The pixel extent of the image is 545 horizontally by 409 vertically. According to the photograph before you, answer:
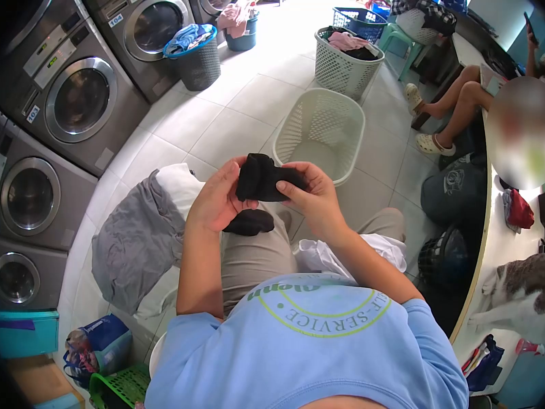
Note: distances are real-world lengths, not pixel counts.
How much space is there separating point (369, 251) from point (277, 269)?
0.246m

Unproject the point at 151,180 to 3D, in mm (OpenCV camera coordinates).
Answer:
(-427, -86, 645)

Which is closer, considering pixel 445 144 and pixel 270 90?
pixel 445 144

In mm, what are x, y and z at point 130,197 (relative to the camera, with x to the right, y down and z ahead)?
(-517, -25, 630)

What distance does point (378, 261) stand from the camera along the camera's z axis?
0.296 m

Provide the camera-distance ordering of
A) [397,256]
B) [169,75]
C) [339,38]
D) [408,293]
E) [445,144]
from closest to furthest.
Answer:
[408,293] → [397,256] → [445,144] → [339,38] → [169,75]

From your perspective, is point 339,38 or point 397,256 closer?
point 397,256

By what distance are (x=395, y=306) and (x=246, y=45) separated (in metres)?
1.833

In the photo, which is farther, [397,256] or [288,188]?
[397,256]

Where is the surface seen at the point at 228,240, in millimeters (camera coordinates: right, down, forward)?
(-113, 91, 527)

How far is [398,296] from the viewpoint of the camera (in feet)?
0.958

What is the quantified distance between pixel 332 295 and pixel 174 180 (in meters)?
0.594

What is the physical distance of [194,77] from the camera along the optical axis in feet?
3.700

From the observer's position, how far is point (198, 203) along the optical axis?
29.9cm

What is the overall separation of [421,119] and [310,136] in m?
0.837

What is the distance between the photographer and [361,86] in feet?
3.463

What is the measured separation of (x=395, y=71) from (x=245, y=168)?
190.0cm

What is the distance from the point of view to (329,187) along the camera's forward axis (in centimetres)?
31.9

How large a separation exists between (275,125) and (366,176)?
0.637 metres

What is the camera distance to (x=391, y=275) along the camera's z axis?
0.292 m

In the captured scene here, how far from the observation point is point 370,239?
493 mm

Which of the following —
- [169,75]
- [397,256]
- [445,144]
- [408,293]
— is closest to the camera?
[408,293]

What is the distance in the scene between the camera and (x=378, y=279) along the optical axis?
29.8 centimetres
